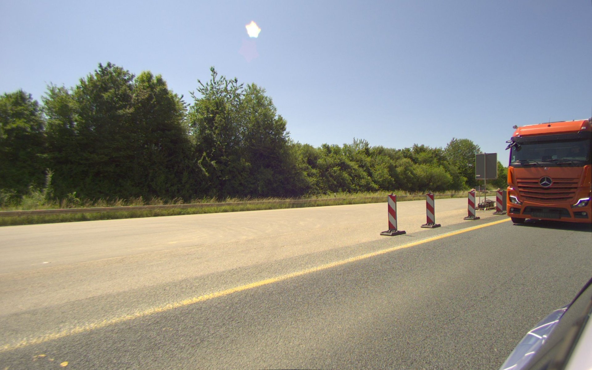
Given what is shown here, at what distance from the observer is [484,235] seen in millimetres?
8884

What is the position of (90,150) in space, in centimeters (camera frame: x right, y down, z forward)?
(-1640, -243, 2493)

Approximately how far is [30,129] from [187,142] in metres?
12.2

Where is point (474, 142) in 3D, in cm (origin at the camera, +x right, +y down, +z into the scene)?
(4651, -951, 7817)

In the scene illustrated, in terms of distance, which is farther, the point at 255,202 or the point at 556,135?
the point at 255,202

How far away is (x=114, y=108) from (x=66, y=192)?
25.6ft

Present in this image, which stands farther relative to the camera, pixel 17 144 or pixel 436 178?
pixel 436 178

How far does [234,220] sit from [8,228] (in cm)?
1137

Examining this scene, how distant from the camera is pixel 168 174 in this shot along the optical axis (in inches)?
1139

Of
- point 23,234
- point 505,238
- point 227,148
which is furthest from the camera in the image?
point 227,148

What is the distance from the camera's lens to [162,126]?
30372mm

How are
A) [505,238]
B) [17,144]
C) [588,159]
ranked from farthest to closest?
1. [17,144]
2. [588,159]
3. [505,238]

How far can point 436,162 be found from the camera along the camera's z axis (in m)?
61.3

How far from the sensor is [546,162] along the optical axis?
10.8m

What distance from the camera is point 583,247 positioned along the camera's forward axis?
7207 millimetres

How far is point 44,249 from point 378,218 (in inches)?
485

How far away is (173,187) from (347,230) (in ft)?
72.6

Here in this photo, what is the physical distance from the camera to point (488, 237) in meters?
8.47

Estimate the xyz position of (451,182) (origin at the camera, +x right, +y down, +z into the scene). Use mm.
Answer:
(32954, 87, 63391)

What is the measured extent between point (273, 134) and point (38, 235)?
27.4 m

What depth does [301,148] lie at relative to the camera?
41.5 metres

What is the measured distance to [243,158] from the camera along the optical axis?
32499 millimetres

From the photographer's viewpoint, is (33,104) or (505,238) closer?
(505,238)
